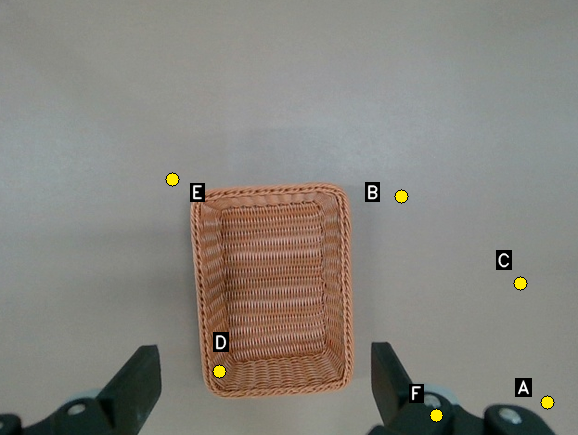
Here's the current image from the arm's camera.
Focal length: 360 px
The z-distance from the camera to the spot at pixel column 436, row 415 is 97 millimetres.
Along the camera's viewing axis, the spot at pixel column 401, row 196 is 614 millimetres out.
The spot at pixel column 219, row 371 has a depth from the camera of 604 millimetres.
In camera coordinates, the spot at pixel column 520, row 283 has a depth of 632 millimetres.
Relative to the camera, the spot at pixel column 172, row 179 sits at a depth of 604 millimetres.
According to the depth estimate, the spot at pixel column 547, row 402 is 655 millimetres from the camera.
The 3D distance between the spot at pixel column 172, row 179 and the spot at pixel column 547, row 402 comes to 789 millimetres.
